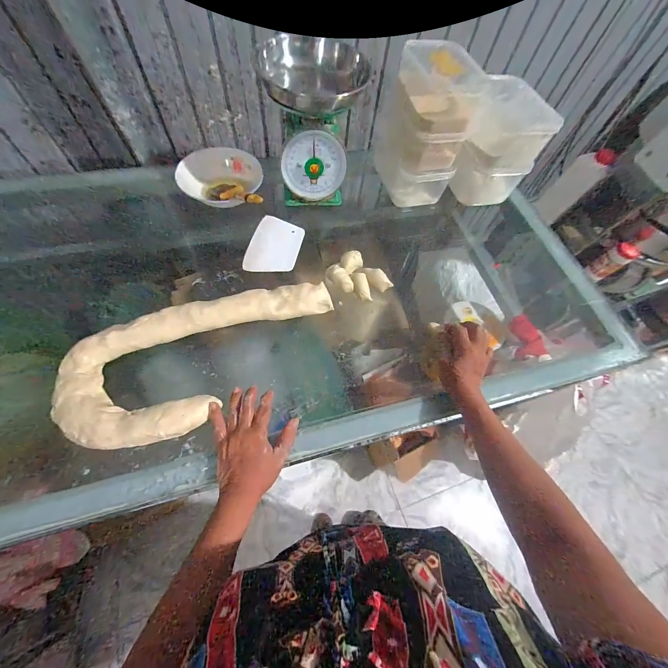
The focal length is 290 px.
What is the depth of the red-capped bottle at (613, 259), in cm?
82.1
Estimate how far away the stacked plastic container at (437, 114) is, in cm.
60.4
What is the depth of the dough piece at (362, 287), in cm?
54.0
